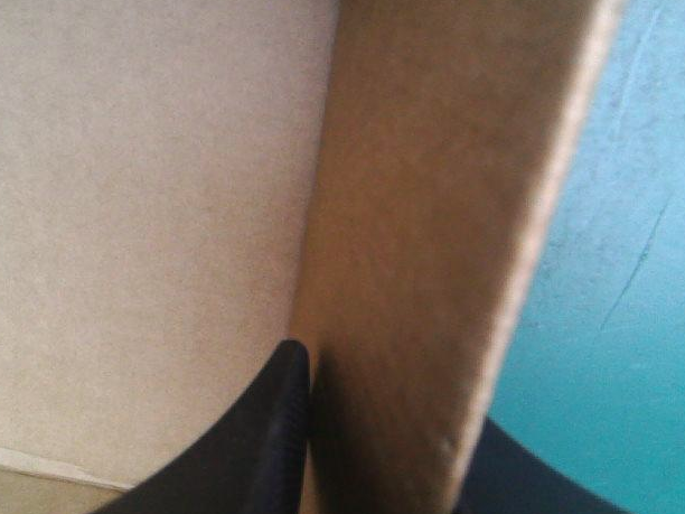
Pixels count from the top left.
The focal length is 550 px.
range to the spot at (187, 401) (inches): 7
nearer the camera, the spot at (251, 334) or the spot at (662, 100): spot at (662, 100)
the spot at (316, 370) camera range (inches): 5
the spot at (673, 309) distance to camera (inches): 7
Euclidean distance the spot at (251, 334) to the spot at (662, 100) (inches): 5
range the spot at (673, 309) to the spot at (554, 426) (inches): 2
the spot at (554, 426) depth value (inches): 7
